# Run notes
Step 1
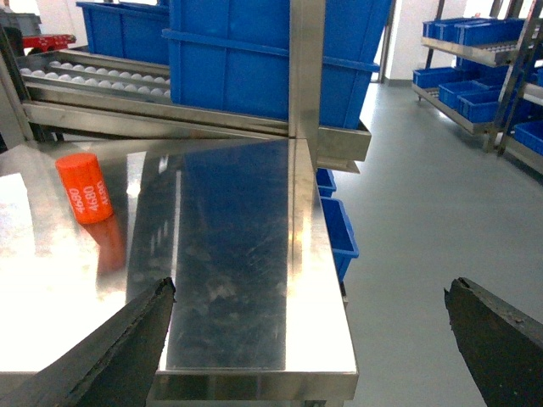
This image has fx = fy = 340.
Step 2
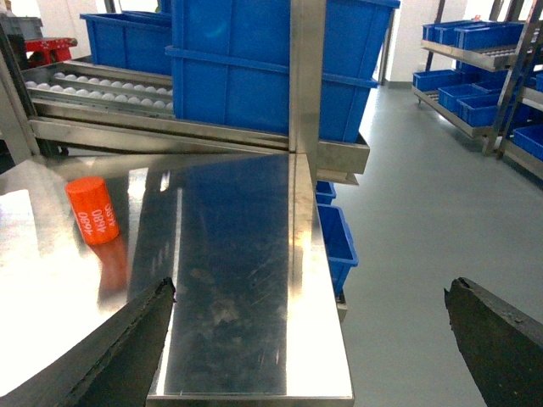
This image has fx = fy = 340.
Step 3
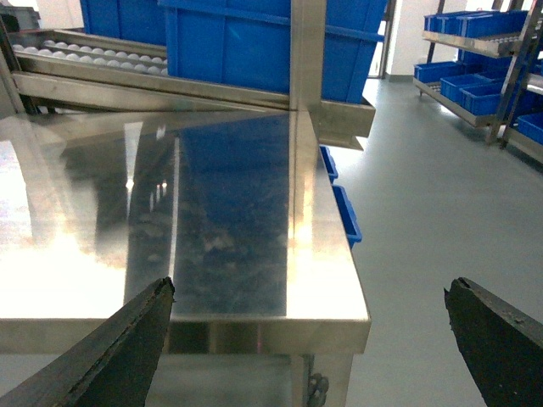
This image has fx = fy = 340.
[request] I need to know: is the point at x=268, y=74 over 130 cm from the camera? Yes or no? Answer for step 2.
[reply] no
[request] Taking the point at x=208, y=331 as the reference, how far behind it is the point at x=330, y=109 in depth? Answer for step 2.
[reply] approx. 46 cm
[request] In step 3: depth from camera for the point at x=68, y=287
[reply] approx. 26 cm
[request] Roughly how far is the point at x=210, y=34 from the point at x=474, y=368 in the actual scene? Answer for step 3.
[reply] approx. 79 cm
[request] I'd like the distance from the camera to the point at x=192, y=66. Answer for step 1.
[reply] approx. 77 cm
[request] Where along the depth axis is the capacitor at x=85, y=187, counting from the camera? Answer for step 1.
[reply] approx. 43 cm
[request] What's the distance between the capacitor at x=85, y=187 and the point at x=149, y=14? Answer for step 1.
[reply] approx. 94 cm
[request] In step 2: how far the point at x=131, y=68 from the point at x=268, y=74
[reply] approx. 69 cm
